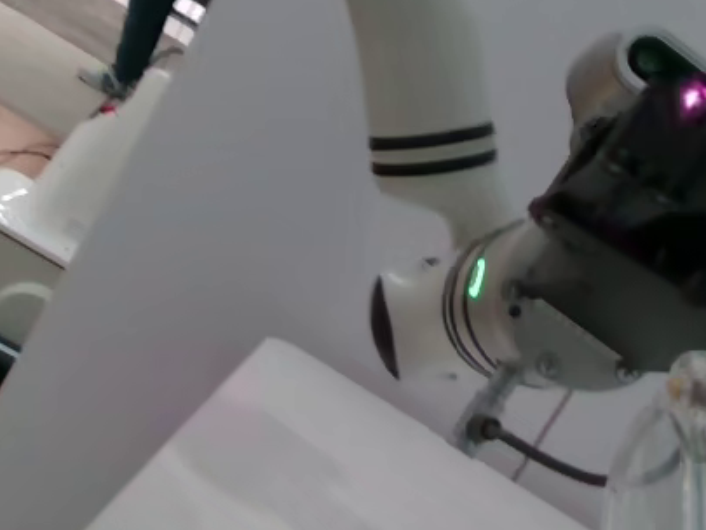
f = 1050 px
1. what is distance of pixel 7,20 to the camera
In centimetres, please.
396.8 centimetres
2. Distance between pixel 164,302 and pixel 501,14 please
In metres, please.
0.342 metres
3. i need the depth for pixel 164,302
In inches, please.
33.0 inches
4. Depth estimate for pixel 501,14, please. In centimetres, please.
76.3 centimetres
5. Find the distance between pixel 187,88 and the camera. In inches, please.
31.8 inches
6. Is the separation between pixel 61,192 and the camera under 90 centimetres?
no
